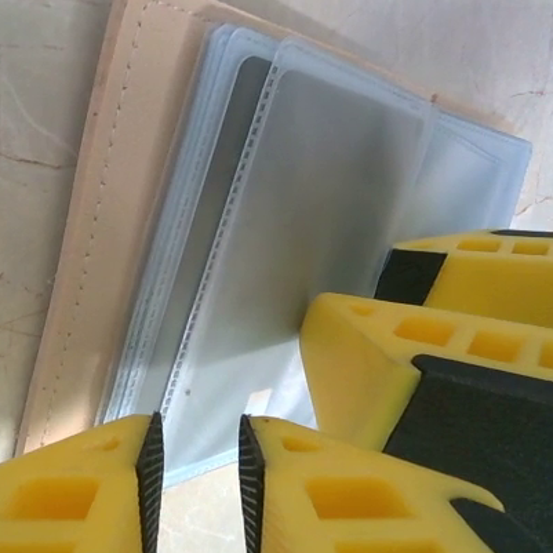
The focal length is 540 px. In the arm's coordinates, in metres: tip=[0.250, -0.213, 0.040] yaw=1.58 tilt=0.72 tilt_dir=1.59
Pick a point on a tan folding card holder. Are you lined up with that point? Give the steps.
Tan folding card holder: pixel (160, 22)
Where the gripper would land if it went straight down: (135, 386)
Error right in the image: about 0.010 m
Error up in the image: about 0.066 m
Image right, in the arm's axes = (cos(yaw), sin(yaw)) = (cos(1.58), sin(1.58)) = (-0.009, 1.000)
Image up, in the arm's axes = (-sin(yaw), cos(yaw)) = (-1.000, -0.009)
Move = error right * image right + error up * image up = 0.010 * (-0.009, 1.000) + 0.066 * (-1.000, -0.009) = (-0.066, 0.009) m
Target = tip + move = (0.250, -0.213) + (-0.066, 0.009) = (0.184, -0.204) m
Distance to move = sqrt((-0.066)^2 + 0.009^2) = 0.067 m
Lined up (within 0.02 m)? 0.067 >= 0.02, so no
